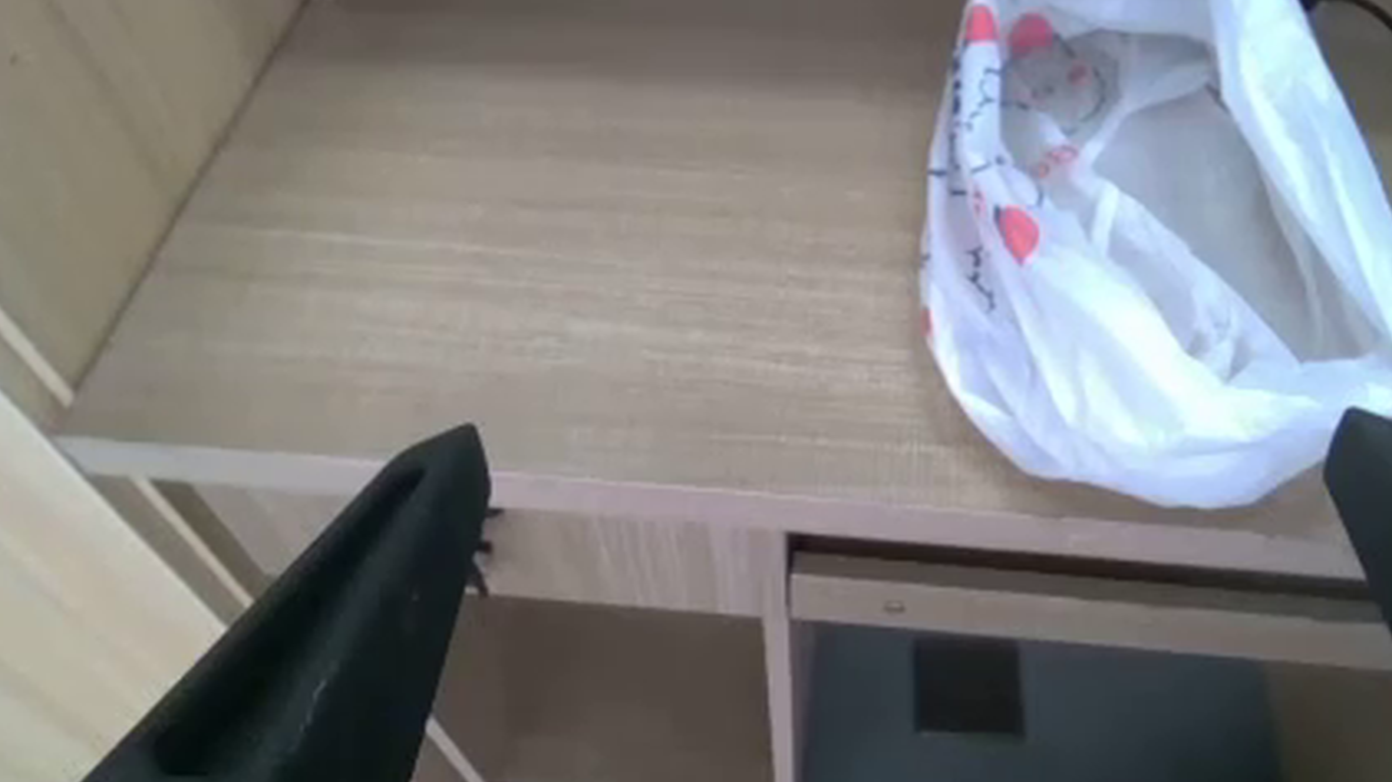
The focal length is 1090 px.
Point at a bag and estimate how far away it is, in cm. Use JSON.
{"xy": [1202, 235], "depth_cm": 53.0}
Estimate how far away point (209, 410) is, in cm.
46.8
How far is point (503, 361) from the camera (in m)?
0.485
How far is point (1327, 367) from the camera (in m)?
0.420
